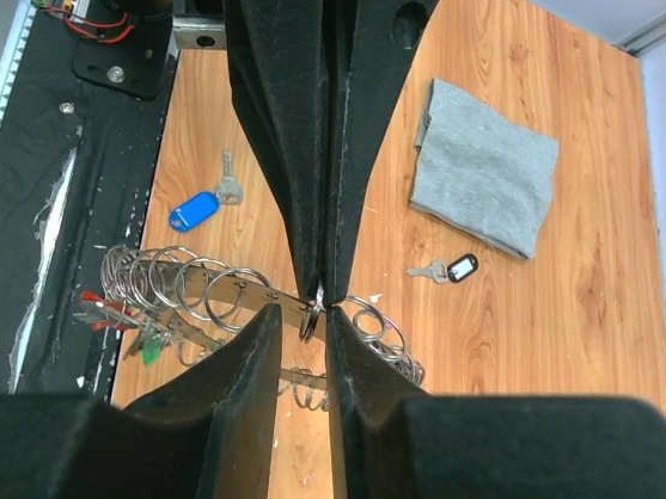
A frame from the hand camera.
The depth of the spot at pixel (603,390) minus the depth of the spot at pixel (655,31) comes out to -20.4 cm.
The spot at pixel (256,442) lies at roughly 9.4 cm from the camera.
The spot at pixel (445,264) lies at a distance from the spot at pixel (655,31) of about 62.5 cm.
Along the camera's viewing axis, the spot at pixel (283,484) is 39.0 cm out.
